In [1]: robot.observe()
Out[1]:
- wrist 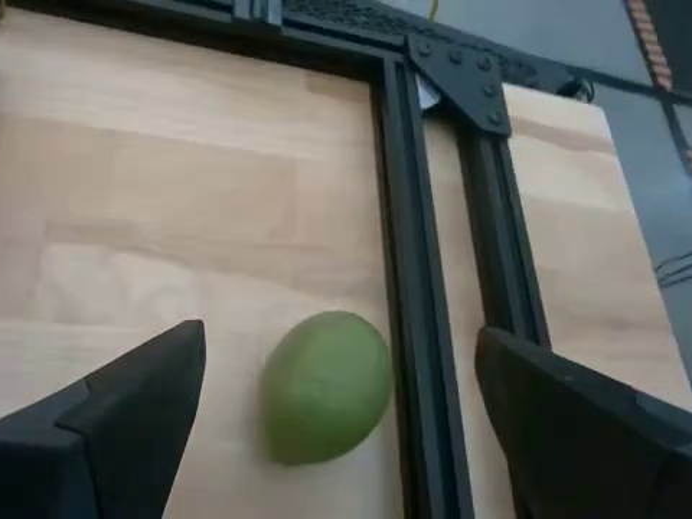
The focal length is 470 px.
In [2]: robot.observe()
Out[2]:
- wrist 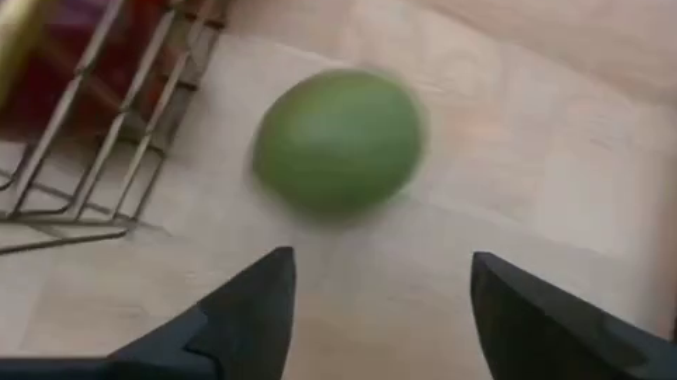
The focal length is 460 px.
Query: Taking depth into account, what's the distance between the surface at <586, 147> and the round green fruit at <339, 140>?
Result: 10.4 cm.
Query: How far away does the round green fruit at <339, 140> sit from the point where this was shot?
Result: 14.1 cm.
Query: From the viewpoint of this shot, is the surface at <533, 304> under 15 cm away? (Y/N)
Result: Y.
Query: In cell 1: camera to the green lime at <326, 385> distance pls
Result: 16.2 cm.
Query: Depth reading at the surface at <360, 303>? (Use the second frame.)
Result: 16.8 cm.
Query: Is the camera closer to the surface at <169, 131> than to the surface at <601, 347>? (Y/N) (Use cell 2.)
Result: N.
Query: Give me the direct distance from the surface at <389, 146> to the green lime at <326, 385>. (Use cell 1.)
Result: 13.9 cm.
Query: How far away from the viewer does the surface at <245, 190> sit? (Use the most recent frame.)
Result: 17.5 cm.
